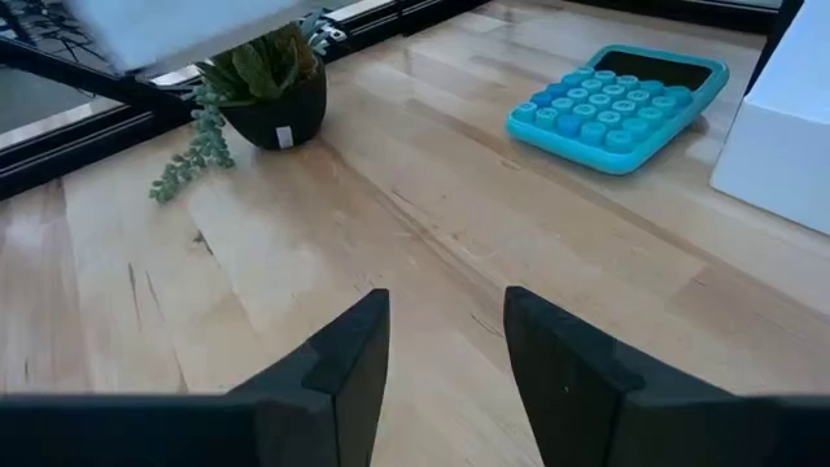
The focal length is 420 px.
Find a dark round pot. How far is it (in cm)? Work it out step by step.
Pixel: (278, 123)
Opposite edges: (242, 134), (325, 95)
Size in the image = √((325 - 242)² + (134 - 95)²) = 92 px
Physical size ≈ 8.0 cm
Distance from the camera = focal length · physical size / size in the image = 420 · 8.0 / 92 = 36.5 cm
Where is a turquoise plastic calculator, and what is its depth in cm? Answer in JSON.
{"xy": [606, 116], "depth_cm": 30.0}
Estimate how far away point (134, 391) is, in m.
0.225
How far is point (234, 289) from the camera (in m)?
0.269
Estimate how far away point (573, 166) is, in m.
0.309
